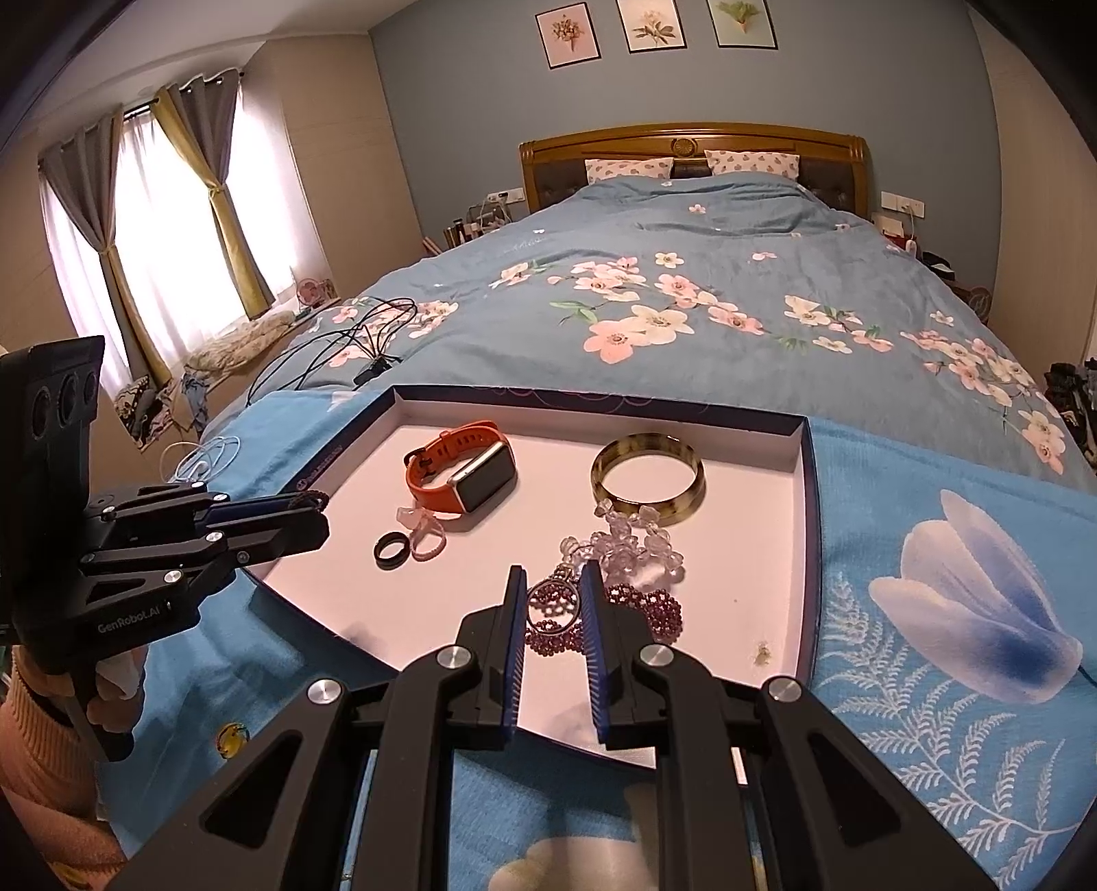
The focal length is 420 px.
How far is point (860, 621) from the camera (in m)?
0.139
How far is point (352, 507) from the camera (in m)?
0.262
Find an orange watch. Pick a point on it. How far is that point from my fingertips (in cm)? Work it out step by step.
Where the fingertips would meet: at (554, 590), depth ≈ 12.9 cm
Orange watch: at (489, 471), depth ≈ 23.5 cm
Ahead = object depth - fingertip depth = 23.5 - 12.9 = 10.6 cm
Right of the fingertips ≈ -3.5 cm
Down from the fingertips ≈ -3.8 cm
Distance = sqrt(ahead^2 + right^2 + down^2) = sqrt(10.6^2 + (-3.5)^2 + (-3.8)^2) = 11.8 cm
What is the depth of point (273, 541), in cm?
13.7
